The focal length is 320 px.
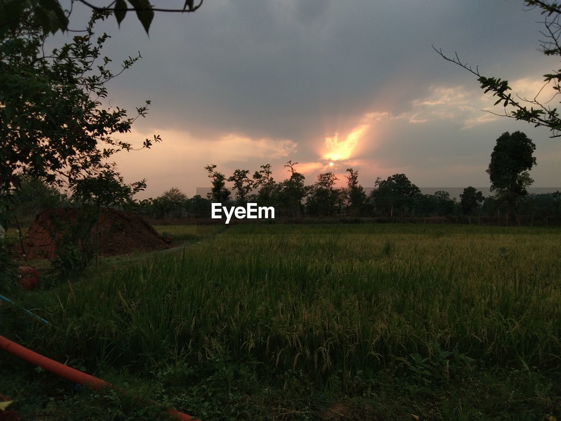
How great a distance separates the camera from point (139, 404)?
2248 millimetres

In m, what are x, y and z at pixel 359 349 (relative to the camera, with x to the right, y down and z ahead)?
(0.70, 1.23, 2.84)

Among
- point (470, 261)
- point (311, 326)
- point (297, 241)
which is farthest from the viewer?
point (297, 241)

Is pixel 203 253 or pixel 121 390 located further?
pixel 203 253

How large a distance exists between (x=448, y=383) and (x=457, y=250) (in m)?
6.29

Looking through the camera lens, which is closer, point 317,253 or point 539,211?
point 317,253

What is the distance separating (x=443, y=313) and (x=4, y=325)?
4.54 metres

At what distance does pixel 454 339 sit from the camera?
2996mm

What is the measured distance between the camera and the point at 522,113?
2209 millimetres

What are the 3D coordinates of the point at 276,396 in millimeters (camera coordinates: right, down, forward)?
(-29, 1423, 2455)

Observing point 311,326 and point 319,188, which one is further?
point 319,188

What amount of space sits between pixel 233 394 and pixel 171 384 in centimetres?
52

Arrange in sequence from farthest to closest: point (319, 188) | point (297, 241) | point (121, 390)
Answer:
point (319, 188), point (297, 241), point (121, 390)

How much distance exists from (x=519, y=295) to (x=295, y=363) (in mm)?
3091

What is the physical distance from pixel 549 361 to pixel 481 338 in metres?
0.64

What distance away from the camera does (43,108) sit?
374 cm

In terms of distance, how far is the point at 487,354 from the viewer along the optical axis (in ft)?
9.46

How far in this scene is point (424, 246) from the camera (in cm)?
887

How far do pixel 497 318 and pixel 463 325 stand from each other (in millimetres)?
514

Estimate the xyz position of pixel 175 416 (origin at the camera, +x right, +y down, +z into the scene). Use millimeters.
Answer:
(-697, 1369, 2127)

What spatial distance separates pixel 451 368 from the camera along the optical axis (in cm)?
273

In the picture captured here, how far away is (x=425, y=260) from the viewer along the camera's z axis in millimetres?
6402

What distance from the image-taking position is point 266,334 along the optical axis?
2959 mm
